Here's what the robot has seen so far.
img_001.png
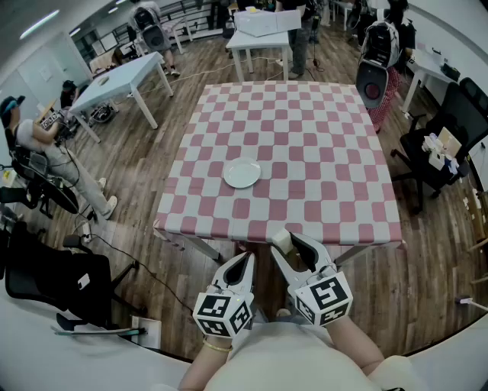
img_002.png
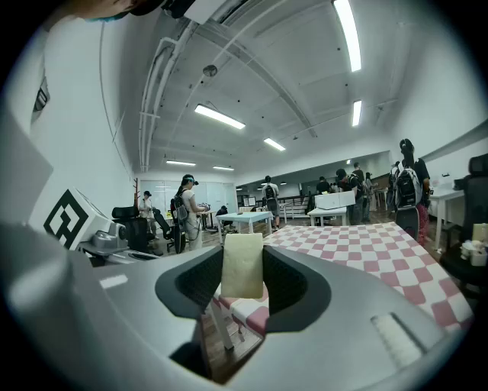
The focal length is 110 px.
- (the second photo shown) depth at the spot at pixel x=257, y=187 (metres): 5.85
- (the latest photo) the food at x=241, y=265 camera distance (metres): 0.09
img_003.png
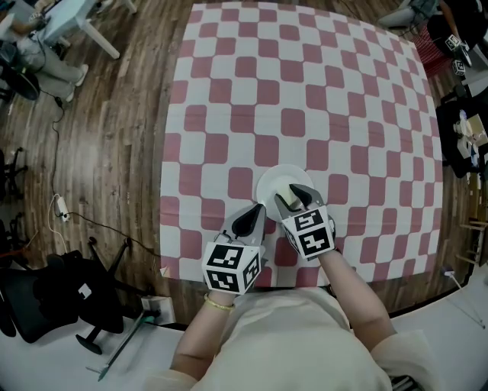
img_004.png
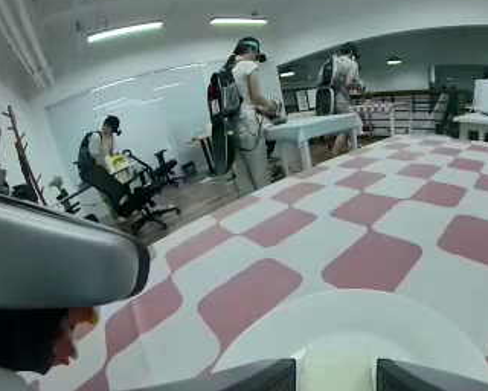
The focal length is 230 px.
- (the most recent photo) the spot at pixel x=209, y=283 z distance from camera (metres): 0.22
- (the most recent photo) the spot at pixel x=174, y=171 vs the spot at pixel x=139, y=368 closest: spot at pixel x=139, y=368
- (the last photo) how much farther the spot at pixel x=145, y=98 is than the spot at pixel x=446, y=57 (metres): 1.72
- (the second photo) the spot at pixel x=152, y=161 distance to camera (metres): 4.42
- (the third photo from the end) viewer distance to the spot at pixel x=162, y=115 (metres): 2.47
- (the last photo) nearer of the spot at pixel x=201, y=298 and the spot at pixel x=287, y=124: spot at pixel x=201, y=298
